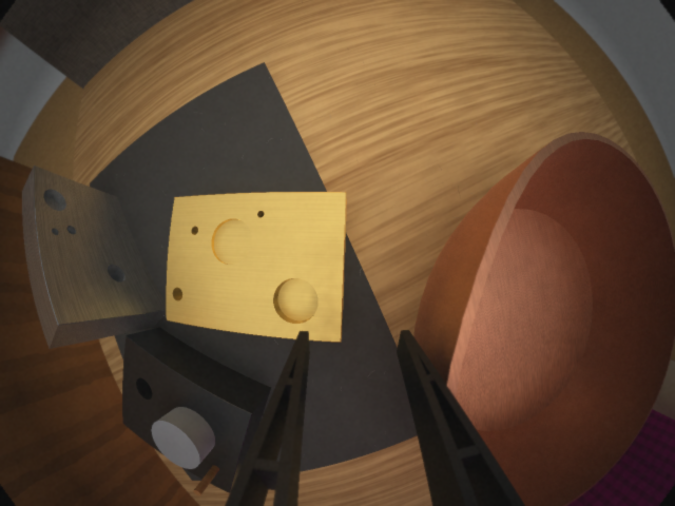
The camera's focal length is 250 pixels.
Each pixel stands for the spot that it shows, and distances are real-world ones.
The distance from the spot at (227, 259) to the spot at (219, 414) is 109 mm.
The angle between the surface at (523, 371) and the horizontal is 0°.
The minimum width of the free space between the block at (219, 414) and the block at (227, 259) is 21 mm.
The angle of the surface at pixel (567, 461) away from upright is 4°.
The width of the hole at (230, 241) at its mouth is 32 mm.
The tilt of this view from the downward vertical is 6°.
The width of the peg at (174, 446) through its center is 41 mm.
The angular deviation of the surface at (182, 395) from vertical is 90°.
